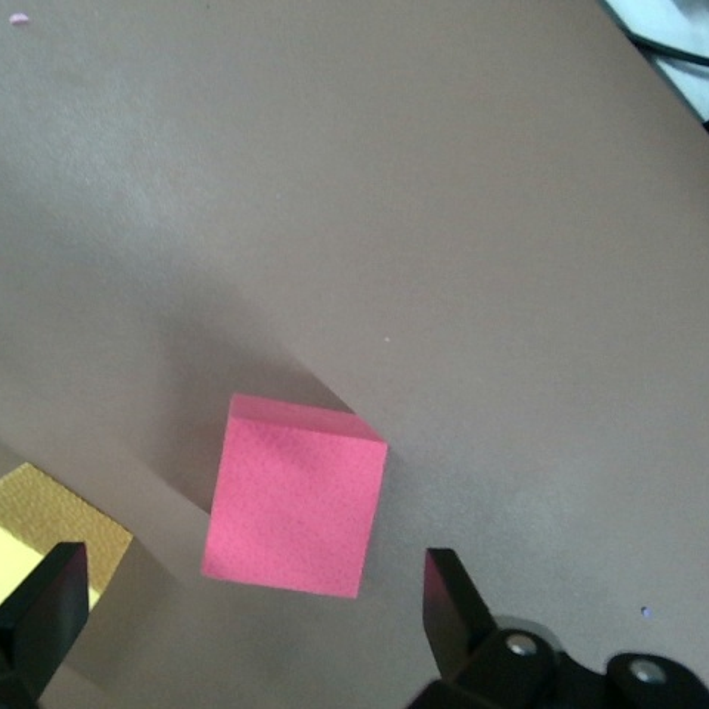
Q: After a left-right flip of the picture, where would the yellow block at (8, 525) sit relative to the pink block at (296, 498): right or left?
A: right
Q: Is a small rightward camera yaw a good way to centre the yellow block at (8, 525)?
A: no
